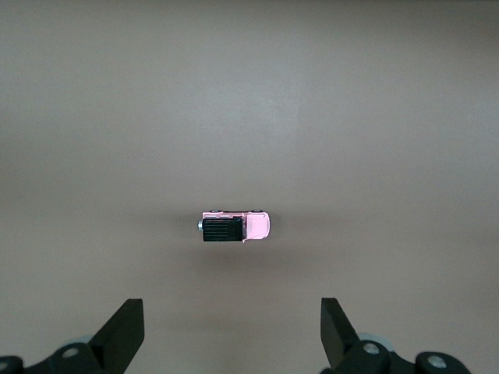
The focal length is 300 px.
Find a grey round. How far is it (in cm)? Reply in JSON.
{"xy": [435, 361], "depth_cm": 9.4}
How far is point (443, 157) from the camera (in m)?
0.58
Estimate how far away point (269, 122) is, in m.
0.57
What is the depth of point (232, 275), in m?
0.61
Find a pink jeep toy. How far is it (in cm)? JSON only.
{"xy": [219, 225], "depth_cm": 53.8}
